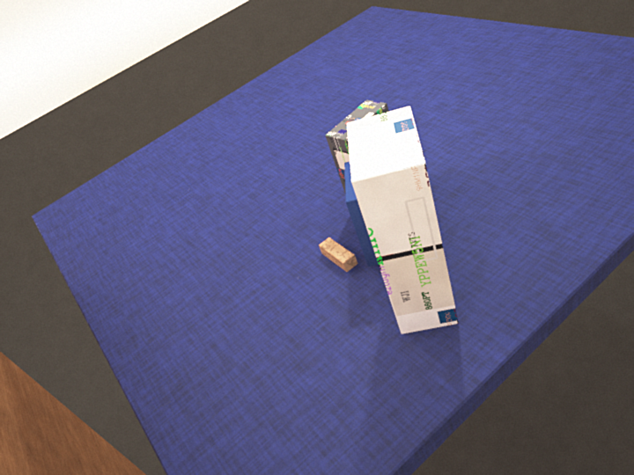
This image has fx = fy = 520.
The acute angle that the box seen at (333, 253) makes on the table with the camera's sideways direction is 54 degrees.
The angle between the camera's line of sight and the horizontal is 39 degrees.
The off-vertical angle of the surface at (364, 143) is 90 degrees.
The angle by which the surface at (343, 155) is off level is 90 degrees.
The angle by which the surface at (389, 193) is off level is 90 degrees.
